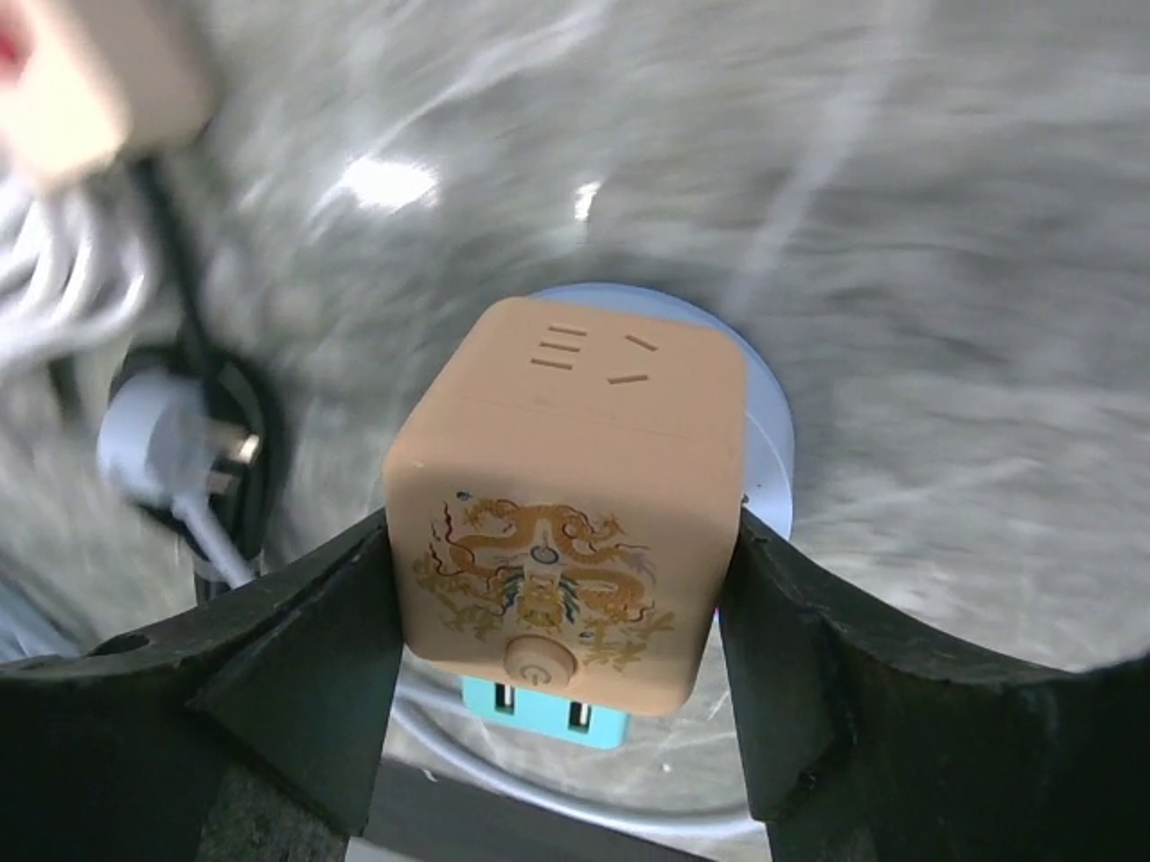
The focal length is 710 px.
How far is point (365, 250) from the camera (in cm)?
19.9
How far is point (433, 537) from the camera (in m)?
0.116
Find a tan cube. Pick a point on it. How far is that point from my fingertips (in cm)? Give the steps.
Where the fingertips would meet: pixel (563, 515), depth ≈ 14.9 cm
Tan cube: pixel (565, 476), depth ≈ 10.5 cm
Ahead = object depth − fingertip depth = 10.5 − 14.9 = -4.4 cm
Right of the fingertips ≈ 0.2 cm
Down from the fingertips ≈ -1.1 cm
Total distance = √(ahead² + right² + down²) = √((-4.4)² + 0.2² + (-1.1)²) = 4.5 cm
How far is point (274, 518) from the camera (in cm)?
28.7
